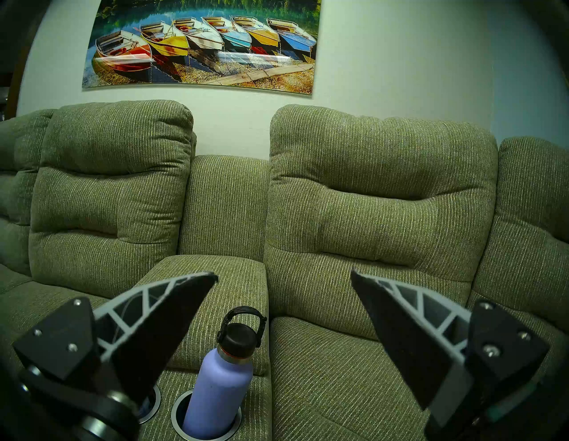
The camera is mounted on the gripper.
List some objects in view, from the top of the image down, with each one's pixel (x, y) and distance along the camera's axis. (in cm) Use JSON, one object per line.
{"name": "colorful boat picture", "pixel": [200, 34], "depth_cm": 87.6}
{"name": "colorful boat picture", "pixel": [263, 34], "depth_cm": 89.4}
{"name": "colorful boat picture", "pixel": [233, 35], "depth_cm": 88.8}
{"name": "colorful boat picture", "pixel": [299, 39], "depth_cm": 90.8}
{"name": "colorful boat picture", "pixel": [167, 40], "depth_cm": 87.0}
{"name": "colorful boat picture", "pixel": [123, 51], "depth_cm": 86.0}
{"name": "green fabric couch", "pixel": [98, 201], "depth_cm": 60.5}
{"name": "purple water bottle", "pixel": [224, 379], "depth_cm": 24.9}

